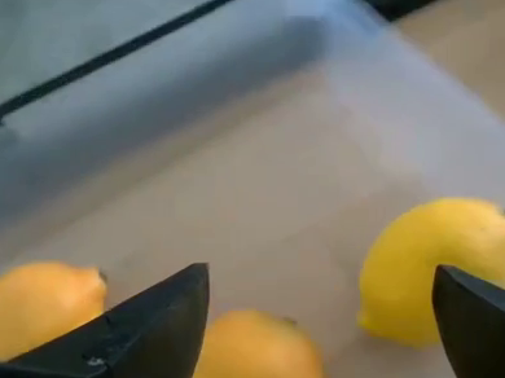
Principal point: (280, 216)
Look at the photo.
Q: What are the components, in metres, of the vector that starts at the fingertips and ends at the lemon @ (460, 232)? Use camera axes x right, y down, z forward.
A: [0.056, -0.013, 0.044]
